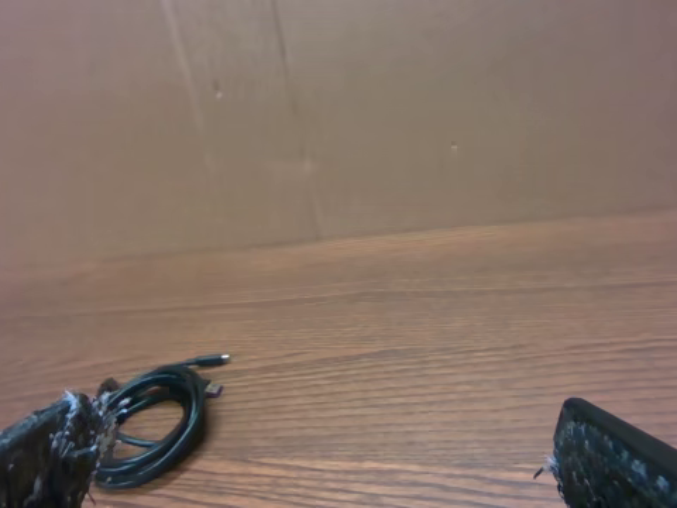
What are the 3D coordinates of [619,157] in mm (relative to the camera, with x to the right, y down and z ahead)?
(338, -116, 548)

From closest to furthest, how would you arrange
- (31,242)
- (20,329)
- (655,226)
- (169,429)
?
1. (169,429)
2. (655,226)
3. (20,329)
4. (31,242)

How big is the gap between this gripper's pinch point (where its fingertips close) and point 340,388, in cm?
29.3

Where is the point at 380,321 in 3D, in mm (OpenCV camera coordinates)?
(41, 66, 454)

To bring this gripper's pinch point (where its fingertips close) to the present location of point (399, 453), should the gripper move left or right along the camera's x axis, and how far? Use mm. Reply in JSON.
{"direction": "right", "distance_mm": 43}

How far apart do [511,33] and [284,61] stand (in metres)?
0.268

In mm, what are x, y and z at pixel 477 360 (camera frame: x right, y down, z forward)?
(115, 88, 379)

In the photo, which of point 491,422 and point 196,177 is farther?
point 196,177

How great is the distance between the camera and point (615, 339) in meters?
0.373

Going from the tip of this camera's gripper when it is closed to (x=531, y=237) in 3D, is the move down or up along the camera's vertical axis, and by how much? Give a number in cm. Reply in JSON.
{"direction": "up", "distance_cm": 5.4}

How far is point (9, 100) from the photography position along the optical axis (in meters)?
0.656

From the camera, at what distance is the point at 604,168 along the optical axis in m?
0.556

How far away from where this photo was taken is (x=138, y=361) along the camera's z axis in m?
0.463

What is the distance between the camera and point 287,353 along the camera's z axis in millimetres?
432

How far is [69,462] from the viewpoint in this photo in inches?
3.15

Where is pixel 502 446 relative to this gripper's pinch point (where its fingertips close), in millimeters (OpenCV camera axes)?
(109, 92, 206)

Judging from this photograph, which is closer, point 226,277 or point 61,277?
point 226,277

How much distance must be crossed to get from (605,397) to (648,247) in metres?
0.246

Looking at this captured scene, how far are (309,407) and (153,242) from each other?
0.467 m

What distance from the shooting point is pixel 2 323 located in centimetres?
59.8

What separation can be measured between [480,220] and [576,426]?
1.804 ft

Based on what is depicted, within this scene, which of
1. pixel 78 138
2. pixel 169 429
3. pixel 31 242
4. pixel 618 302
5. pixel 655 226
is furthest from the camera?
pixel 31 242

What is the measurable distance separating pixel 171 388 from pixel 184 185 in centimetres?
36.0

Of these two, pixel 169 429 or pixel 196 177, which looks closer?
pixel 169 429

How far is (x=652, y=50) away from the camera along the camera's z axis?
496 mm

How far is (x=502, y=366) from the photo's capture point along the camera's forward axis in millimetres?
367

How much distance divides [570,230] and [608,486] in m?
0.535
